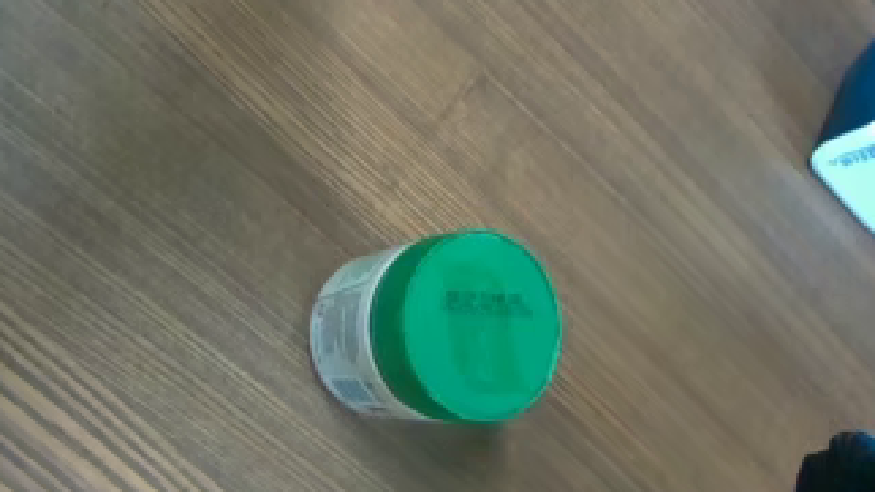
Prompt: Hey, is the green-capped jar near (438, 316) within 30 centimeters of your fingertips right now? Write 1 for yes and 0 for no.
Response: 1

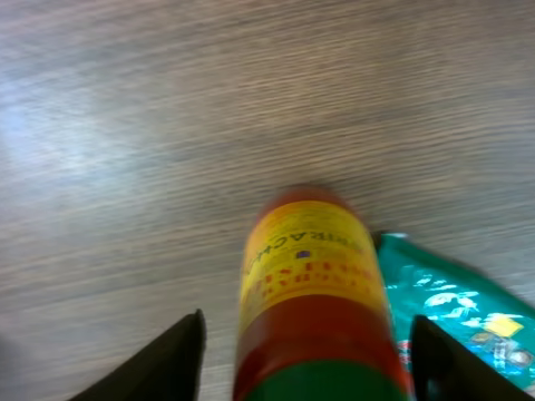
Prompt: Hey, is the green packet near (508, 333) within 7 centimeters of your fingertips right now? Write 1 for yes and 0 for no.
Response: 0

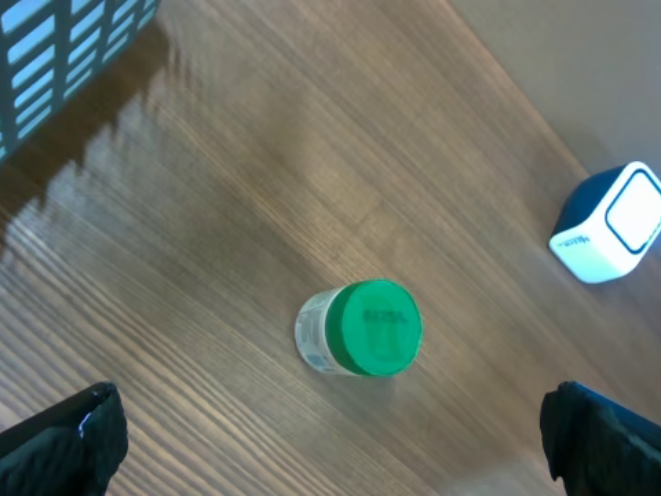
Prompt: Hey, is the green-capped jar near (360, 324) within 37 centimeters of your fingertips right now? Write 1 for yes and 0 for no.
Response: 1

